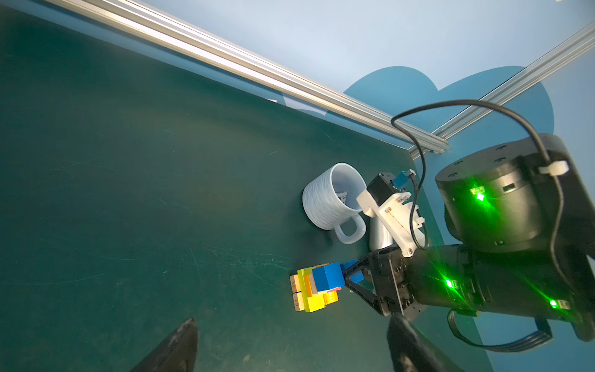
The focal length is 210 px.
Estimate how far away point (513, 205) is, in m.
0.14
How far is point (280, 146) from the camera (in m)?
0.44
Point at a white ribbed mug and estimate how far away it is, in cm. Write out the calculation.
Pixel: (327, 212)
Edge pixels: (319, 175), (362, 236)
Size in pixels = √((362 - 319)² + (236 - 175)²) = 75 px
Physical size ≈ 12.4 cm
Depth = focal length · physical size / size in pixels = 210 · 12.4 / 75 = 34.7 cm
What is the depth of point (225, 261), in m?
0.30
